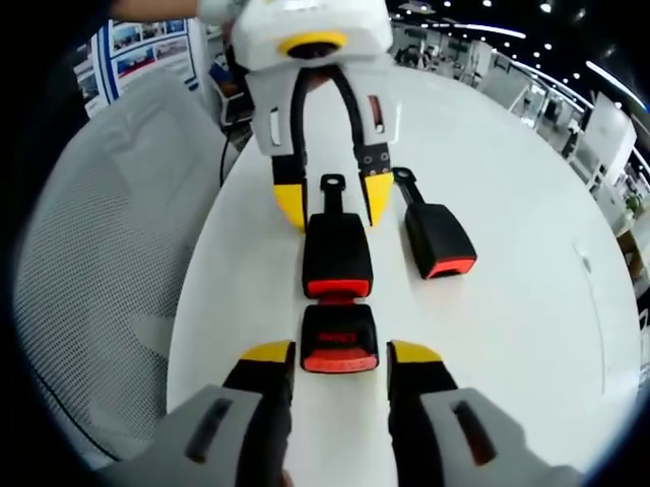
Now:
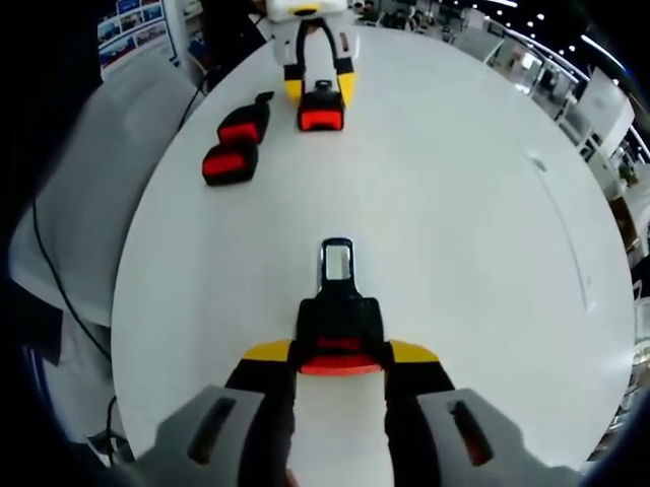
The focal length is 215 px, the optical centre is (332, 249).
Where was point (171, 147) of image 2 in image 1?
[200, 244]
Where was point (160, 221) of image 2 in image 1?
hidden
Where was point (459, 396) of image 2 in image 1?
on the gripper
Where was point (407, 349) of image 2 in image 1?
on the gripper
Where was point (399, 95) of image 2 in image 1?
[487, 198]
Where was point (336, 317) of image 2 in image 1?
moved
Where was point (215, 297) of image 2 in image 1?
out of view
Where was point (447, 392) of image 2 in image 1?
on the gripper
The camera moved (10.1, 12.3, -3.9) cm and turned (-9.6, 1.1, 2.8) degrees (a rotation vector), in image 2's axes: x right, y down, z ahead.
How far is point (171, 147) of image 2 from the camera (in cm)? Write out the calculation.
Match in image 1: (200, 244)
Lens distortion: too large to triangulate
Estimated depth ≈ 22.9 cm
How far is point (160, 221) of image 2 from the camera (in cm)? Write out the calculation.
Match in image 1: hidden, so can't triangulate
Estimated depth ≈ 17.1 cm
